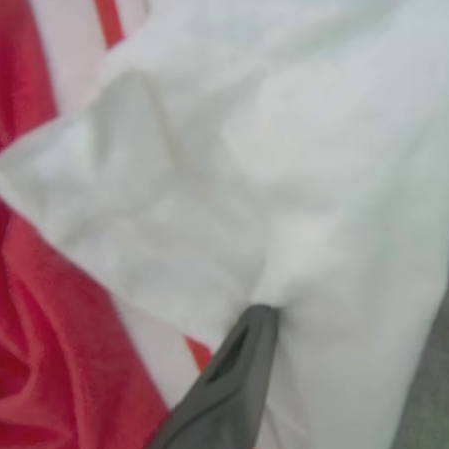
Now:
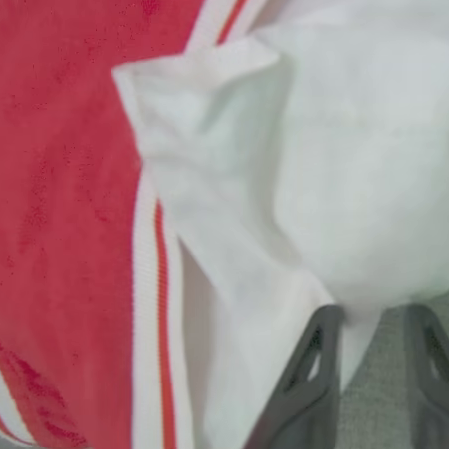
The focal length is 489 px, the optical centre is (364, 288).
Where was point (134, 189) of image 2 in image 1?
moved
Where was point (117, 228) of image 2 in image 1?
moved
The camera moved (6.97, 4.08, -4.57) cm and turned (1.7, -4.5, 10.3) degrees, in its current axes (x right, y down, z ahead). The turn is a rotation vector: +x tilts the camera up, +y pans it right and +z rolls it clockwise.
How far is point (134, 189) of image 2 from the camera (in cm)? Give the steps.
In image 1: it moved, so can't triangulate
Depth by eye ≈ 12.2 cm
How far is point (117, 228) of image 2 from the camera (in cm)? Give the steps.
In image 1: it moved, so can't triangulate
Depth by eye ≈ 12.6 cm
